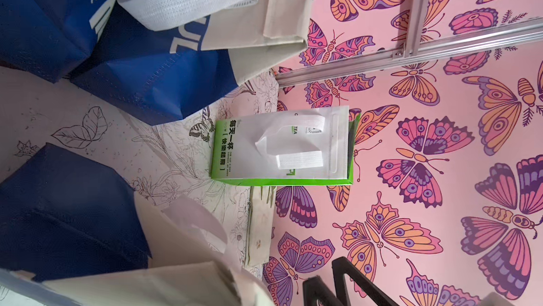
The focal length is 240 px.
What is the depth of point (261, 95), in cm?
71.0
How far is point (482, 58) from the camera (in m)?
0.59
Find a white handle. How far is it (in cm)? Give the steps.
Pixel: (171, 6)
Opposite edges: (122, 6), (243, 6)
Size in the image = 243 - 122 = 121 px
Physical size ~ 10.6 cm
Depth = focal length * physical size / size in the image = 240 * 10.6 / 121 = 21.0 cm
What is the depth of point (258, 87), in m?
0.69
